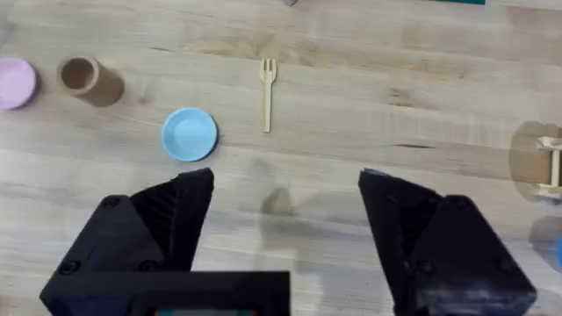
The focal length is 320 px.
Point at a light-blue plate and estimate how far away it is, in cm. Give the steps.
Pixel: (190, 130)
Endpoints: (162, 134), (217, 134)
Size in pixels = 217 - 162 = 55 px
Physical size: about 7.9 cm
Distance = focal length * physical size / size in pixels = 320 * 7.9 / 55 = 46.0 cm
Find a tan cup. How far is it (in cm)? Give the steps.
Pixel: (89, 82)
Endpoints: (82, 99), (98, 62)
Size in pixels = sqrt((98 - 82)^2 + (99 - 62)^2) = 40 px
Physical size: about 5.4 cm
Distance = focal length * physical size / size in pixels = 320 * 5.4 / 40 = 43.2 cm
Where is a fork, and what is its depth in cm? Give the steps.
Pixel: (268, 69)
Endpoints: (268, 59), (268, 132)
Size in pixels = 132 - 59 = 73 px
Physical size: about 11.2 cm
Distance = focal length * physical size / size in pixels = 320 * 11.2 / 73 = 49.1 cm
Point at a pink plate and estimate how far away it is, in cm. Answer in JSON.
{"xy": [18, 78], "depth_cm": 47.8}
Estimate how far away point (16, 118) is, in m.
0.475
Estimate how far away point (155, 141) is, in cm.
46.8
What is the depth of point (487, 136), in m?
0.464
